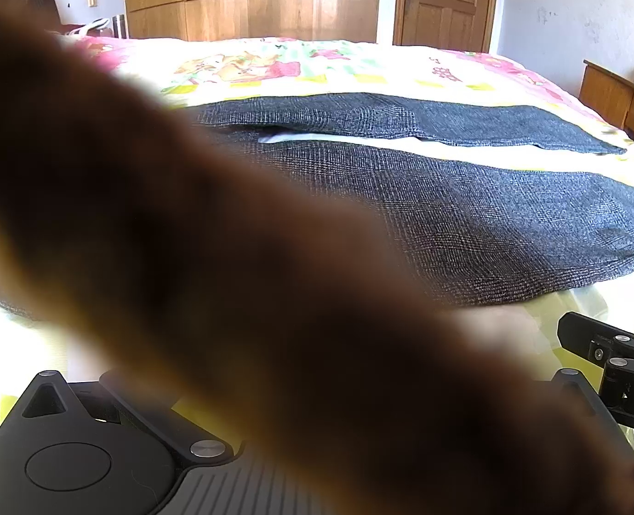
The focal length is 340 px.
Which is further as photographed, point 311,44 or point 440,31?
point 440,31

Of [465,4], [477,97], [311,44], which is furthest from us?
[465,4]

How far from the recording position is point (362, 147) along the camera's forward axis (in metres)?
0.32

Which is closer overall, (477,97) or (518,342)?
(518,342)

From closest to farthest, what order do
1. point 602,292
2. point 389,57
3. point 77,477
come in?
point 77,477 < point 602,292 < point 389,57

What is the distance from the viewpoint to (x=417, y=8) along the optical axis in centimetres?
220.3

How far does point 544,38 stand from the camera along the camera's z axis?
69.46 inches

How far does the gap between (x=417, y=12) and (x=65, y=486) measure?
314.0 centimetres

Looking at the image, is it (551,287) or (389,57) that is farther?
(389,57)

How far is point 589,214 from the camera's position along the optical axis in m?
0.27

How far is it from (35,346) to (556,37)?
291.1 cm

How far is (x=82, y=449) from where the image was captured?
0.164ft

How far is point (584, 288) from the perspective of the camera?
0.676 ft

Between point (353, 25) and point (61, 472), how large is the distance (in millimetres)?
2453

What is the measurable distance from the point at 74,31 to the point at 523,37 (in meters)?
3.05

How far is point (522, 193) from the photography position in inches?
11.37

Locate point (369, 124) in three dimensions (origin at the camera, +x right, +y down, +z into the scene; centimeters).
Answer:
(5.8, -14.5, 35.2)

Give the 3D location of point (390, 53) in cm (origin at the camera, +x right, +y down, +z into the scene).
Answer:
(20.1, -55.5, 80.3)

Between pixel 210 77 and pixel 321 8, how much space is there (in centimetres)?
176.7

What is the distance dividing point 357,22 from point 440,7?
0.99 metres

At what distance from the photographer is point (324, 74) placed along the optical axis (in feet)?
1.84

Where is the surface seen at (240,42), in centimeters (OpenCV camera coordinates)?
(-23.4, -67.3, 90.7)

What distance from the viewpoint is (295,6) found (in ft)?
5.81
